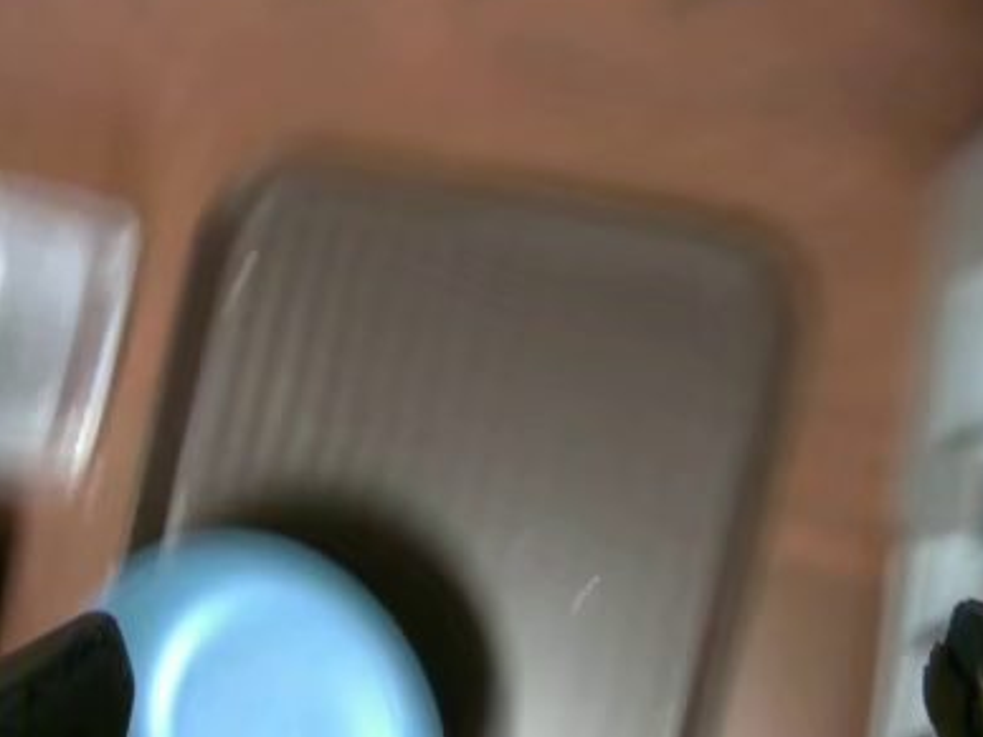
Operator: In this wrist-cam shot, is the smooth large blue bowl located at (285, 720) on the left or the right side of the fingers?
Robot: left
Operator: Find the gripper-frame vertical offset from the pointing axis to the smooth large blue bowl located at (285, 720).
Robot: 25.0 cm down
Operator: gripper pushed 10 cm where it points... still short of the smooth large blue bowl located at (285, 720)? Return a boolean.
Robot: true
